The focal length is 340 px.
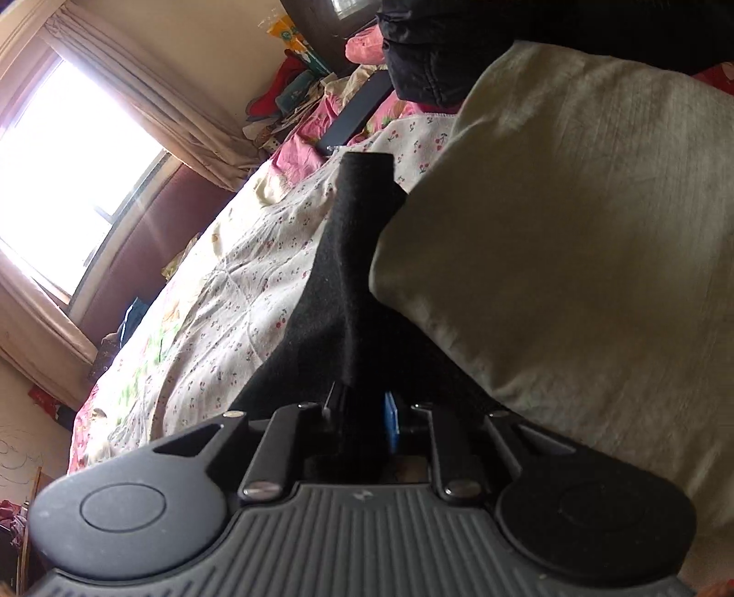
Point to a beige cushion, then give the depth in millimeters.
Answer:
[574, 229], 109 millimeters

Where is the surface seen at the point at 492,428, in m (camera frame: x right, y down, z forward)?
(0.032, 0.030, 0.076)

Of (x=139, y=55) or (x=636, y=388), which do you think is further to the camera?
(x=139, y=55)

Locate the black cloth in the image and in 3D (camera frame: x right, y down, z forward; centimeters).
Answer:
(347, 276), at (-0.5, -1.2, 13.1)

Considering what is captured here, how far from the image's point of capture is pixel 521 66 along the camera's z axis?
14.3 centimetres

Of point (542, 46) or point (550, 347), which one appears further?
point (542, 46)

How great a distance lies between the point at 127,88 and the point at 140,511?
231.8cm

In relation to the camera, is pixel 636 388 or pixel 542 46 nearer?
pixel 636 388

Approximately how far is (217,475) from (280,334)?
25.6 cm

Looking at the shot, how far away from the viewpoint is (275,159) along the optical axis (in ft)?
2.872

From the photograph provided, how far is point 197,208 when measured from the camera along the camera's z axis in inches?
72.56

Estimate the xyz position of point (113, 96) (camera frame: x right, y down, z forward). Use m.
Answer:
(-1.505, -1.276, 1.353)

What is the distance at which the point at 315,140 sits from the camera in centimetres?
73.4

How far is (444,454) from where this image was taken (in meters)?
0.066

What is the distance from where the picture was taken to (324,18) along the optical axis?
0.867 meters

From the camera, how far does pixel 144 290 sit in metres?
1.849

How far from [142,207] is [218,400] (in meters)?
2.064

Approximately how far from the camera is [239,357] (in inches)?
13.66

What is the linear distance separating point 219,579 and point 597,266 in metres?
0.134
